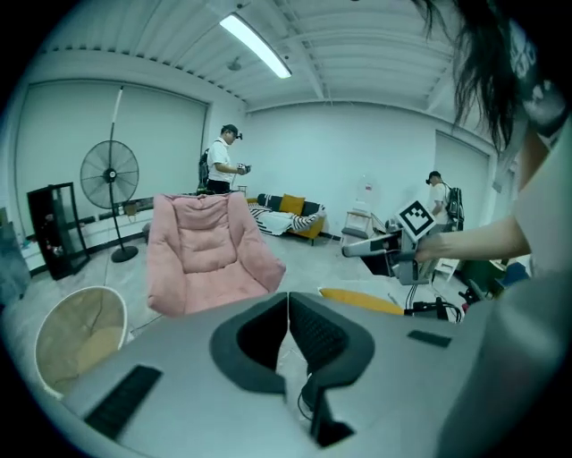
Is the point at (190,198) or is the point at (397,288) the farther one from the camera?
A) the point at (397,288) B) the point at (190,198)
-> A
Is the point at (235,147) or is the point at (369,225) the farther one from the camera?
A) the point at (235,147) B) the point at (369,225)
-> A
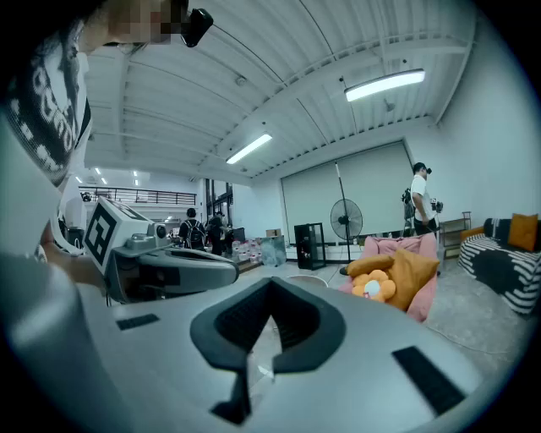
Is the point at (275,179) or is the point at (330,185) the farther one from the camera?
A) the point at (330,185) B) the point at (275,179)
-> B
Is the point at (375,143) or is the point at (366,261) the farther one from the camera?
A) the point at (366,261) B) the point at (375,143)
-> B
